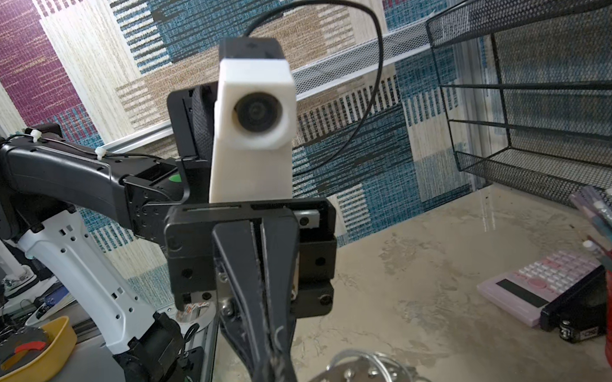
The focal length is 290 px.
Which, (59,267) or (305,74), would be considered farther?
(305,74)

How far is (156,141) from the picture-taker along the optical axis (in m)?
0.635

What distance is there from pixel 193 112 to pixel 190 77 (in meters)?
0.472

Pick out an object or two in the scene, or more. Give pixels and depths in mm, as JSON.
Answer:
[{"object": "black stapler", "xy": [575, 308], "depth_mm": 383}]

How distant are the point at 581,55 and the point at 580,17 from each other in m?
0.054

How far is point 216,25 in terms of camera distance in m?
0.608

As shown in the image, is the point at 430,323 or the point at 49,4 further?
the point at 49,4

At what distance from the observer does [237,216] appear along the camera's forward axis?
0.157 meters

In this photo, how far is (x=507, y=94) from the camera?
661 mm

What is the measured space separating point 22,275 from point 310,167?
122.5cm

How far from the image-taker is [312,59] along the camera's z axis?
662 mm

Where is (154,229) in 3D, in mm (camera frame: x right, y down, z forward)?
(-142, 33, 257)

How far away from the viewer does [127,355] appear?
37.8cm

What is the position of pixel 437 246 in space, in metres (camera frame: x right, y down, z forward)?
(0.256, 0.105, 0.612)

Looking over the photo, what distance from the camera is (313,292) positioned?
18.3 centimetres

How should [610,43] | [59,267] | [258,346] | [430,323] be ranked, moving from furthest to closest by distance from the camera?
1. [610,43]
2. [430,323]
3. [59,267]
4. [258,346]

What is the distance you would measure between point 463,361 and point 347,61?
0.533m

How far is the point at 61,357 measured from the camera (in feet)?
2.034
